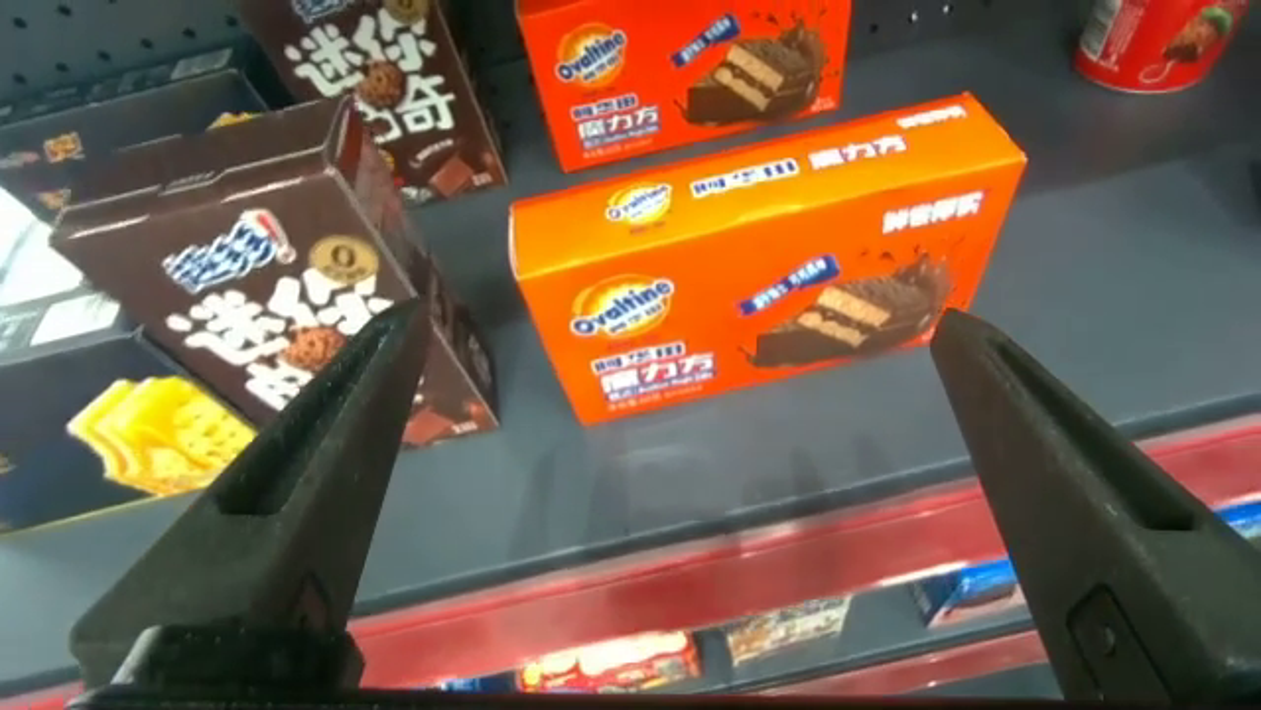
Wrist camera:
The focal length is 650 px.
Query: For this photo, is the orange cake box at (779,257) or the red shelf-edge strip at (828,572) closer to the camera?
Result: orange cake box
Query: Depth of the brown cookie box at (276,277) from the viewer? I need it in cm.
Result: 20.4
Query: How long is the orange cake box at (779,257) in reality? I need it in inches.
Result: 6.9
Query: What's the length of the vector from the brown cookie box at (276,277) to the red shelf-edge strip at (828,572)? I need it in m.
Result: 0.233
